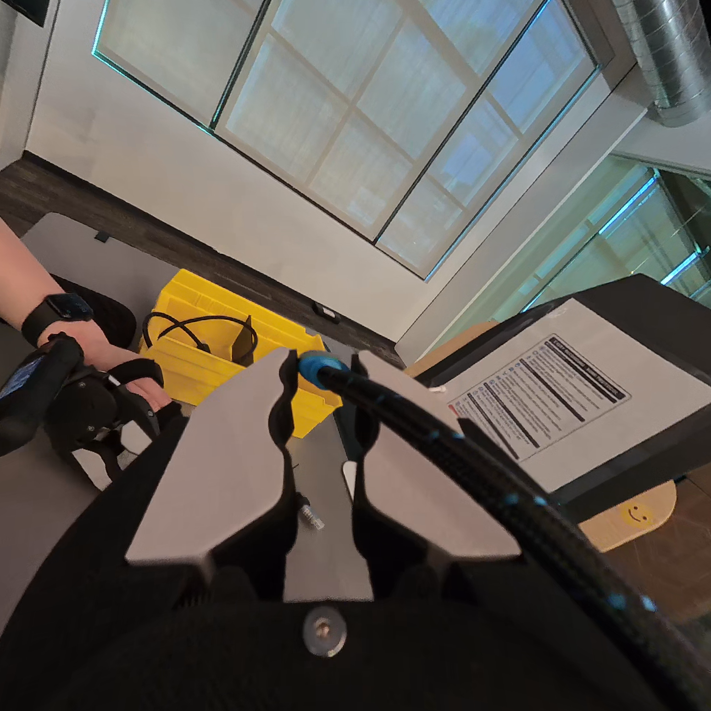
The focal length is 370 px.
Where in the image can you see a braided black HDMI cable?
[461,448]

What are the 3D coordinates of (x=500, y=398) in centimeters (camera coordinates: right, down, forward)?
(19.3, 6.2, 51.2)

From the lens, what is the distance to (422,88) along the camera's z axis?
287.1 centimetres

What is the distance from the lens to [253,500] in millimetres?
70

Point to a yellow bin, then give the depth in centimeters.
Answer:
[199, 362], 47.1 centimeters

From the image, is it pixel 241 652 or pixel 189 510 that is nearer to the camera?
pixel 241 652

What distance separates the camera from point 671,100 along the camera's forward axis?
2.757 metres

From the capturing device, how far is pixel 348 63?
2.634 m

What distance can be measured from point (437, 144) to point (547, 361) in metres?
3.158

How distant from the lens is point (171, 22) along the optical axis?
2.208 meters

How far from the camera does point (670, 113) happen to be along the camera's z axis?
2.839 meters

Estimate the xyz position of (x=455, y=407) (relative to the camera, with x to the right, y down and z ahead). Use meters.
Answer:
(0.141, 0.078, 0.538)

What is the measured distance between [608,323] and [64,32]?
3.030 meters

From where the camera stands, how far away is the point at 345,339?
132.73 inches

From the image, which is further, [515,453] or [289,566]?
[515,453]

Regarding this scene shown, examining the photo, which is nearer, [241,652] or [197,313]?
[241,652]

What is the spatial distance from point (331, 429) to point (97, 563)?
2.148ft

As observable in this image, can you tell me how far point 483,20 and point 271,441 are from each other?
11.946 feet

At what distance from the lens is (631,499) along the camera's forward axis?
38.0cm
